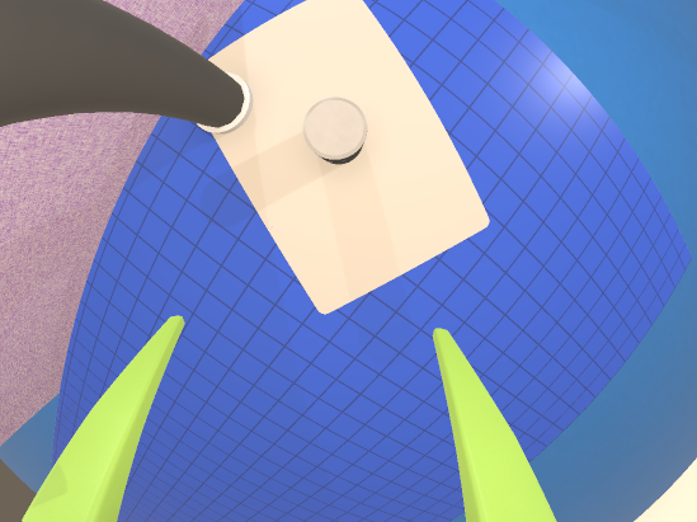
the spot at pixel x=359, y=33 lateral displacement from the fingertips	1.3in to the right
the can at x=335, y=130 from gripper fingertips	10.2in
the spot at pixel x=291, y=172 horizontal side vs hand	Left
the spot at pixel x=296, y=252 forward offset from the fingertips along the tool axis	12.5in
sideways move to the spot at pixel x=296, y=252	2.2in to the left
